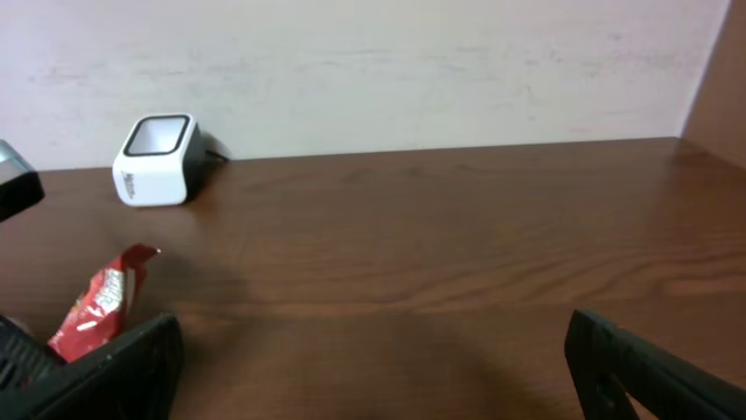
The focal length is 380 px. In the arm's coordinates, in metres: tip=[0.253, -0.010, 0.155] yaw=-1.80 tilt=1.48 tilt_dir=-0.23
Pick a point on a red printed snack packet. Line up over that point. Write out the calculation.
Red printed snack packet: pixel (97, 315)
Where the gripper would land: below the picture
Offset right in the picture ≈ -0.135 m
Offset up in the picture ≈ 0.066 m
Picture right, in the arm's axes = (cos(yaw), sin(yaw)) = (cos(-1.80), sin(-1.80)) = (-0.227, -0.974)
Picture up, in the arm's axes = (-sin(yaw), cos(yaw)) = (0.974, -0.227)
Move = offset right × picture right + offset up × picture up = -0.135 × (-0.227, -0.974) + 0.066 × (0.974, -0.227) = (0.095, 0.117) m
New position = tip + move = (0.253, -0.010) + (0.095, 0.117) = (0.348, 0.107) m
Length of the move = √(0.095² + 0.117²) = 0.151 m
Lined up before the move (within 0.02 m)? 0.151 ≥ 0.02, so no
